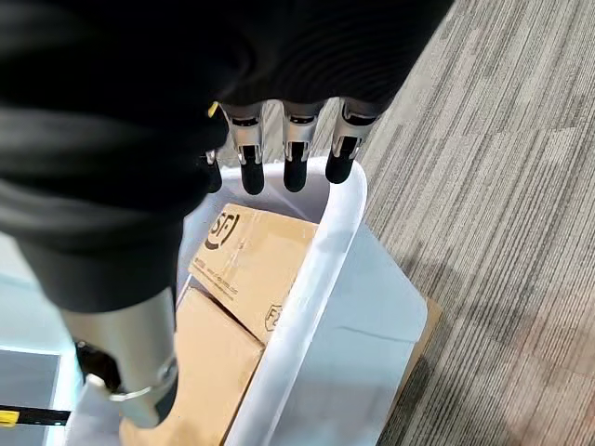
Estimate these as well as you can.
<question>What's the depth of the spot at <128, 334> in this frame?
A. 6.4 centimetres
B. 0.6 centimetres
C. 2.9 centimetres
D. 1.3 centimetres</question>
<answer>A</answer>
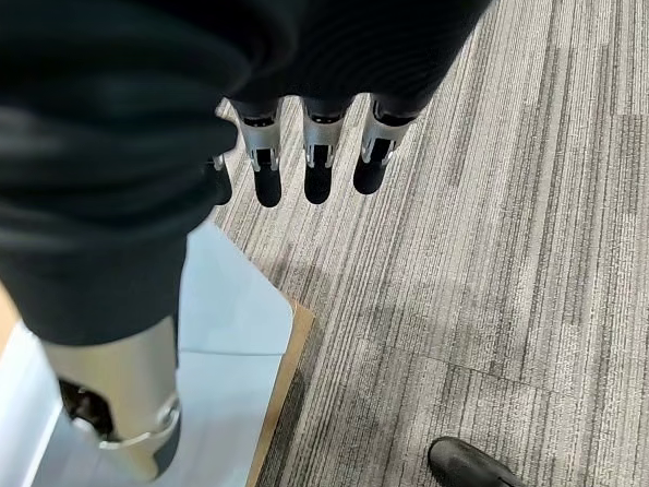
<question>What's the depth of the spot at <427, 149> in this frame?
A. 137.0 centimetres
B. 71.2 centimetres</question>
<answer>B</answer>
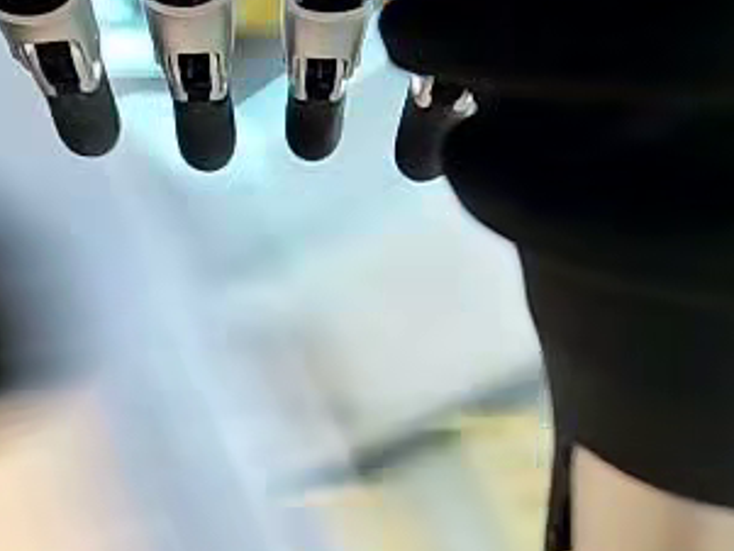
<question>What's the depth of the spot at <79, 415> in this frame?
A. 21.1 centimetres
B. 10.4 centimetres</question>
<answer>A</answer>
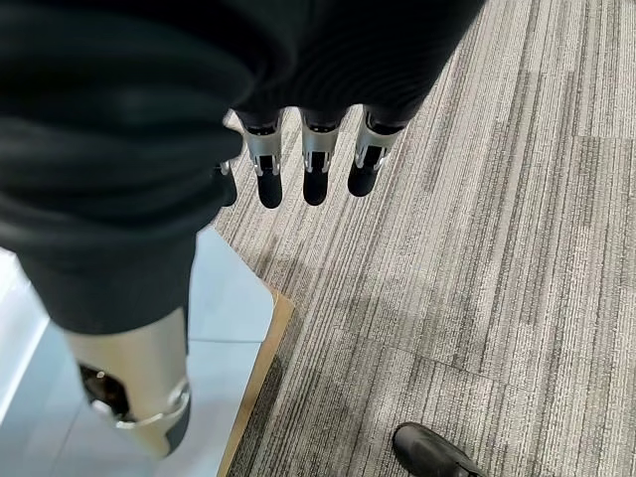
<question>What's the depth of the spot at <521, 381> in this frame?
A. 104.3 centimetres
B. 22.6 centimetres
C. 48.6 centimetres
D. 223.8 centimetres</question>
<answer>C</answer>
